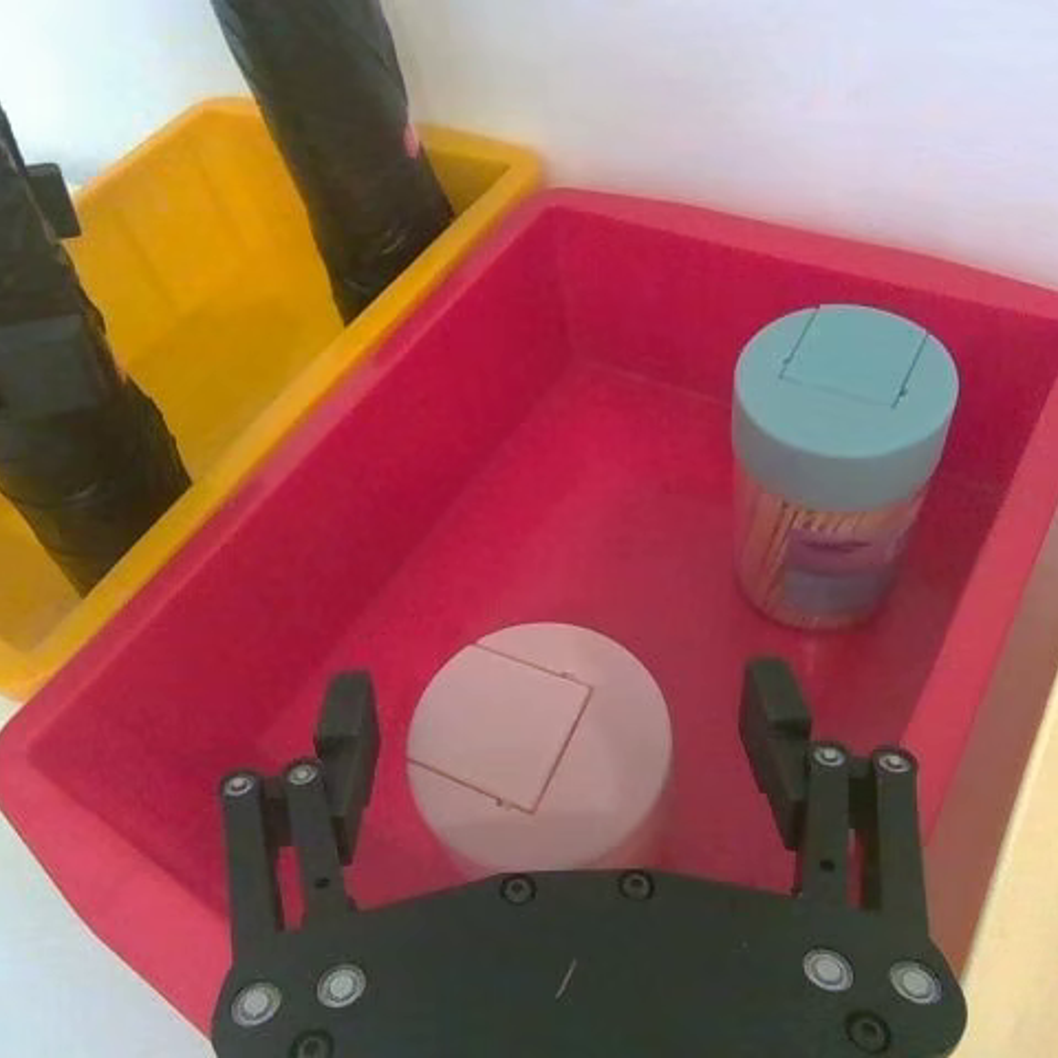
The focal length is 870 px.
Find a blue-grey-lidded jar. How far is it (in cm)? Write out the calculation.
Location: (845, 450)
Edges: (735, 466), (937, 466)
Size in pixels = 937 - 735 = 202 px
Actual size ≈ 4.5 cm
Depth = focal length · actual size / size in pixels = 870 · 4.5 / 202 = 19.4 cm
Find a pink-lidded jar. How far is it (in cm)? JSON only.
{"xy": [538, 748], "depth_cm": 15.6}
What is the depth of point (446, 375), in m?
0.27
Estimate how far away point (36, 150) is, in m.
0.51
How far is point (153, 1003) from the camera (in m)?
0.23
